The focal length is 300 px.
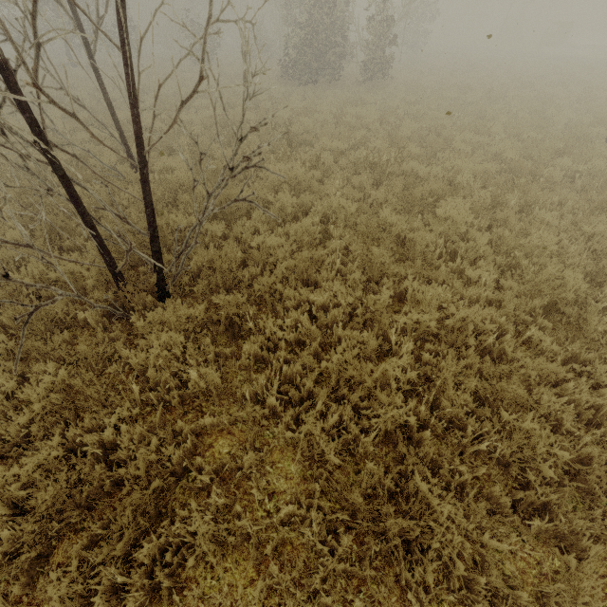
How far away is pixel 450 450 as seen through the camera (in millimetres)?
3197

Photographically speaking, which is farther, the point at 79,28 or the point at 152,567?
the point at 79,28

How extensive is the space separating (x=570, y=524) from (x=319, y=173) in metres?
7.34

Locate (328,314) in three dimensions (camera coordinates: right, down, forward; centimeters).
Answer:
(34, 15, 415)

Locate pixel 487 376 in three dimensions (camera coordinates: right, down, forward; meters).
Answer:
(2.14, 0.84, 3.53)

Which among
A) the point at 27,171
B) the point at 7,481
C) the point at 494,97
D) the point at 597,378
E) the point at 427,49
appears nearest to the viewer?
the point at 7,481

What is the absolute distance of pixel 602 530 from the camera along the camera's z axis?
2.47 m

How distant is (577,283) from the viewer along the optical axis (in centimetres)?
428

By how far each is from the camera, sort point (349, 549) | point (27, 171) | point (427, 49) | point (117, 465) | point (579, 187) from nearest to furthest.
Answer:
point (349, 549)
point (117, 465)
point (27, 171)
point (579, 187)
point (427, 49)

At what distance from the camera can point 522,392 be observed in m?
3.01

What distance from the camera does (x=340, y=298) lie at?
171 inches

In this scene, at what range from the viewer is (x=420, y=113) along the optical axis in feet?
39.7

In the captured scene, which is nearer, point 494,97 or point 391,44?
point 494,97

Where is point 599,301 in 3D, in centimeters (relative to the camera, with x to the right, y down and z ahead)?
(449, -4, 460)

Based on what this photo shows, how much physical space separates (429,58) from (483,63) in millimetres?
4972

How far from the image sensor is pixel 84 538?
8.34ft

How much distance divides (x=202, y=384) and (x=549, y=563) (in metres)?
3.51

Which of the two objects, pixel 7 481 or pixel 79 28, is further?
pixel 79 28

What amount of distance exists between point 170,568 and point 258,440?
122cm

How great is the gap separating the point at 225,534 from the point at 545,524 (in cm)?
283

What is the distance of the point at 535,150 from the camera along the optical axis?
866 cm

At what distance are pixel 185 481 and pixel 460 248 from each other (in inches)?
213

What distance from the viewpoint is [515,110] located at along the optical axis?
12.3 m
